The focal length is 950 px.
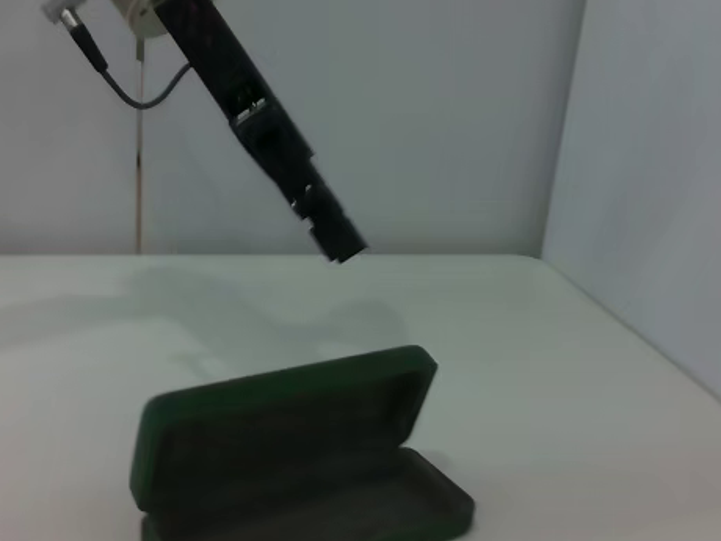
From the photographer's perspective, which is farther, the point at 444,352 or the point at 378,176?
the point at 378,176

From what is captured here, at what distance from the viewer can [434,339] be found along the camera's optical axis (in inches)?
28.54

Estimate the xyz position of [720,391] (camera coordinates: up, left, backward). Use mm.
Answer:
(-84, -249, -668)

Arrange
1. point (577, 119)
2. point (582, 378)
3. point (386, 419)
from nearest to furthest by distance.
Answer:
point (386, 419) → point (582, 378) → point (577, 119)

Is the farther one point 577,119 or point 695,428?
point 577,119

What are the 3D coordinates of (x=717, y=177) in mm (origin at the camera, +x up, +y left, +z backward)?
(63, -244, -660)

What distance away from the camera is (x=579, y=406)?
2.106 feet

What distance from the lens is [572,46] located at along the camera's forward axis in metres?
0.87

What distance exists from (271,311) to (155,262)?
0.448 ft

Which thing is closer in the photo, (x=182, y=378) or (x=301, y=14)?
(x=182, y=378)

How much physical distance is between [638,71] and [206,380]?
16.23 inches

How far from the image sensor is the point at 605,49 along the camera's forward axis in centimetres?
79.9

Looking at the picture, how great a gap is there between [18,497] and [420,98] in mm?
510

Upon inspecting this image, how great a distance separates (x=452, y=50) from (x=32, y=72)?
352mm

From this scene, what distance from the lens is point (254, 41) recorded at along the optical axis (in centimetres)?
78.6

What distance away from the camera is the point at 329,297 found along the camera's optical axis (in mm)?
785

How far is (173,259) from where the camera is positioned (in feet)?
2.73

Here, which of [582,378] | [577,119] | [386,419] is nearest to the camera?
[386,419]

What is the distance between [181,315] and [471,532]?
0.32 m

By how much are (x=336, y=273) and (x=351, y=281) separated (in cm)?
2.0

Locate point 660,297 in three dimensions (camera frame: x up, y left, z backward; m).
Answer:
(-0.020, -0.228, -0.732)

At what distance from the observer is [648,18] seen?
0.74 m

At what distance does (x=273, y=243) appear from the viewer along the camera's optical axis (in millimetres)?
873
